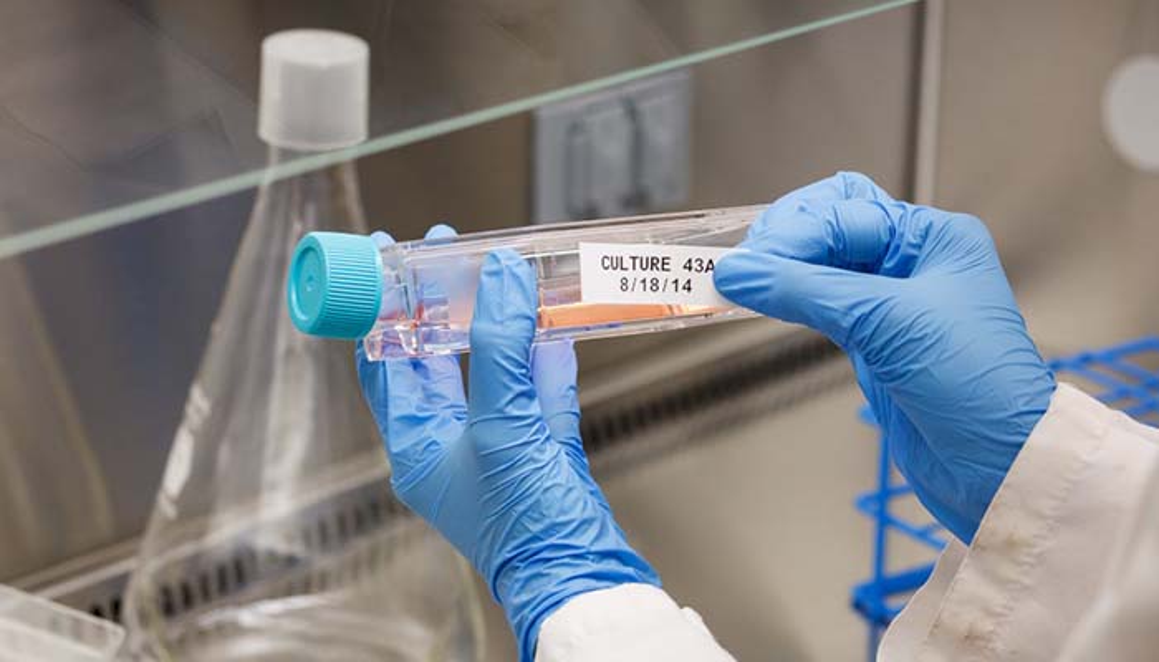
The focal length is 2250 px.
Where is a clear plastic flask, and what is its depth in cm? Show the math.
Position in the image: (558, 255)
Edge pixels: (287, 298), (744, 235)
Apparent size = sqrt((744 - 287)**2 + (298 - 235)**2) = 461 px
Physical size ~ 15.9 cm
Distance from the camera = focal length * physical size / apparent size = 2250 * 15.9 / 461 = 77.6 cm
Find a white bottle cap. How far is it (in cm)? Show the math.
Position in the image: (313, 90)
Edge pixels: (307, 149), (320, 30)
Apparent size = sqrt((320 - 307)**2 + (149 - 30)**2) = 120 px
Physical size ~ 4.7 cm
Distance from the camera = focal length * physical size / apparent size = 2250 * 4.7 / 120 = 88.1 cm
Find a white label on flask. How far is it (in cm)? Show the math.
Position in the image: (649, 273)
Edge pixels: (580, 270), (711, 277)
Apparent size = sqrt((711 - 580)**2 + (277 - 270)**2) = 131 px
Physical size ~ 4.4 cm
Distance from the camera = focal length * physical size / apparent size = 2250 * 4.4 / 131 = 75.6 cm
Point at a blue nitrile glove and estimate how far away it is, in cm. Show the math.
Position in the image: (908, 328)
Edge pixels: (795, 192), (1010, 464)
Apparent size = sqrt((1010 - 795)**2 + (464 - 192)**2) = 347 px
Physical size ~ 12.0 cm
Distance from the camera = focal length * physical size / apparent size = 2250 * 12.0 / 347 = 77.8 cm
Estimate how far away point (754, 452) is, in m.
1.23
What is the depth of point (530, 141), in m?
1.13
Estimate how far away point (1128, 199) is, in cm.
129.4
